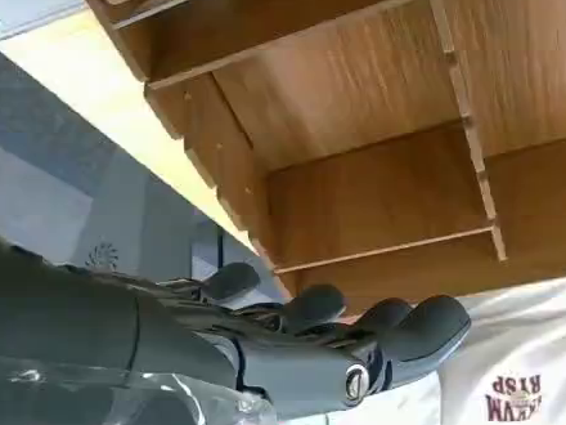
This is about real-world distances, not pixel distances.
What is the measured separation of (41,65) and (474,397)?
736mm

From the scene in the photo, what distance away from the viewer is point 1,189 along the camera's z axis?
2.02 metres

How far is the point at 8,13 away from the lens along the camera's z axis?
229mm

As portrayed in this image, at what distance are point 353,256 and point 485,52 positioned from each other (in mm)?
104

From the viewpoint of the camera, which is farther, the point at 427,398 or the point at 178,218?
the point at 178,218

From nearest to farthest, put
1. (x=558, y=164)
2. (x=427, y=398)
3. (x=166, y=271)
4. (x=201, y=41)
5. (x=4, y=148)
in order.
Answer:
(x=201, y=41) → (x=558, y=164) → (x=427, y=398) → (x=166, y=271) → (x=4, y=148)

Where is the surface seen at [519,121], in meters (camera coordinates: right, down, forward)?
(0.108, -0.041, 0.247)

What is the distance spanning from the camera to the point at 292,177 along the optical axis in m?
0.27

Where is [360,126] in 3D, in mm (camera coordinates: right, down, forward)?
(36, -40, 256)

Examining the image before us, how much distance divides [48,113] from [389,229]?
67.06 inches

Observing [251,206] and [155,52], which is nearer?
[155,52]

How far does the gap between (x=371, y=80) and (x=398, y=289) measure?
0.10 meters

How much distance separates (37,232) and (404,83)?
2213mm

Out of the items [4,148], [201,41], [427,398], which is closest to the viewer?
[201,41]

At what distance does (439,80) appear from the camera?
23.5cm

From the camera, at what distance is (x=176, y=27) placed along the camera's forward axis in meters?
0.20

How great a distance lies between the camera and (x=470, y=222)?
0.750 ft

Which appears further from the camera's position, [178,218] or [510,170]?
[178,218]

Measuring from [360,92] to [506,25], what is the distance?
6.5 centimetres

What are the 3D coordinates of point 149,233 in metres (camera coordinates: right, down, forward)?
(-0.307, 0.047, 1.311)

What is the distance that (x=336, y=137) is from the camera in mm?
261

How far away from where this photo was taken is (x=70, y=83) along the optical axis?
319 mm

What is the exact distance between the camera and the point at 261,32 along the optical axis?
182 millimetres
